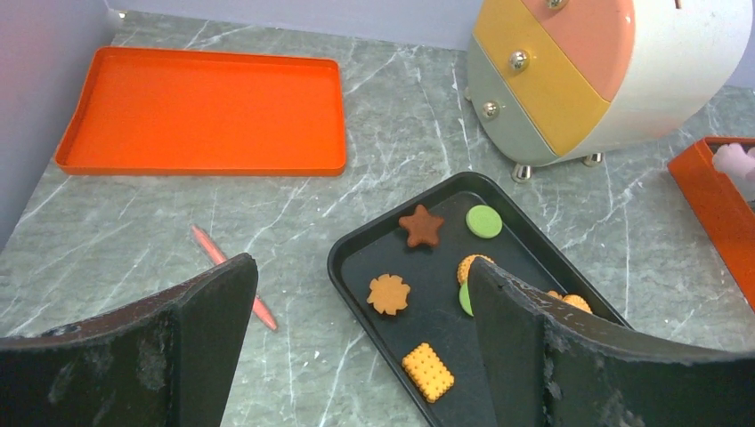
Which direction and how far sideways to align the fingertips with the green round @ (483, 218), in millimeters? right: 135 millimeters
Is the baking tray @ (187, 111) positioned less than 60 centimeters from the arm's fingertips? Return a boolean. true
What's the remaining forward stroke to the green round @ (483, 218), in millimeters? 214 millimeters
